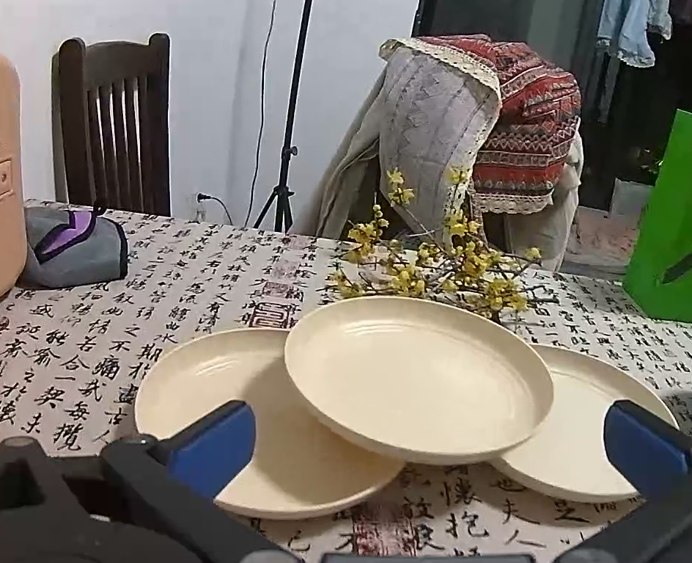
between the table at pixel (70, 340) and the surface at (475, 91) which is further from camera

That's the surface at (475, 91).

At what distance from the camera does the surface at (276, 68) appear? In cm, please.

172.3 centimetres.

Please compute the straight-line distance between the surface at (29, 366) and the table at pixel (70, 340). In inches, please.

I get 2.1 inches.

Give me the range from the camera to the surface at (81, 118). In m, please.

The surface at (81, 118) sits about 0.797 metres away.

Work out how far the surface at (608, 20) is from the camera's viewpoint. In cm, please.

Around 228.1 centimetres.

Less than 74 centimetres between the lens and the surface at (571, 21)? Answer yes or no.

No

